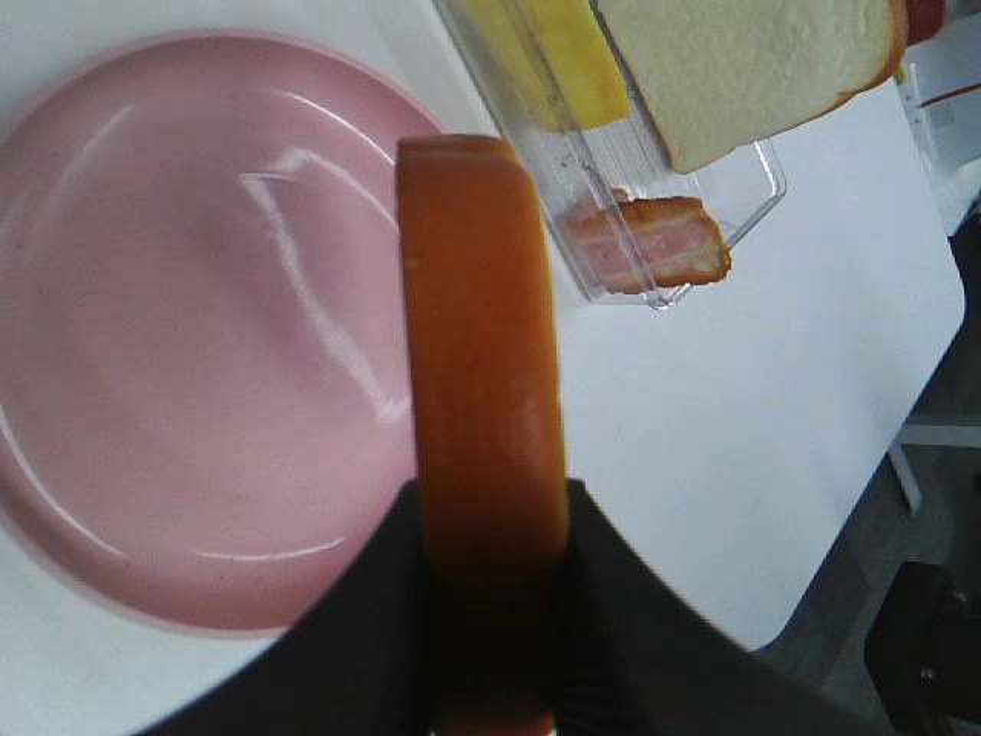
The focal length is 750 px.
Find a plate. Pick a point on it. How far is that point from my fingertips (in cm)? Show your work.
Where the fingertips would meet: pixel (487, 533), depth ~ 12.1 cm
Plate: pixel (206, 413), depth ~ 27.1 cm
Forward = object depth - fingertip depth = 27.1 - 12.1 = 15.0 cm
Right of the fingertips ~ -10.0 cm
Down from the fingertips ~ -0.4 cm
Distance = sqrt(forward**2 + right**2 + down**2) = sqrt(15.0**2 + (-10.0)**2 + (-0.4)**2) = 18.0 cm
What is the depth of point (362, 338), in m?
0.311
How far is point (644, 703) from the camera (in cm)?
6.3
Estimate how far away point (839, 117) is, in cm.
56.8
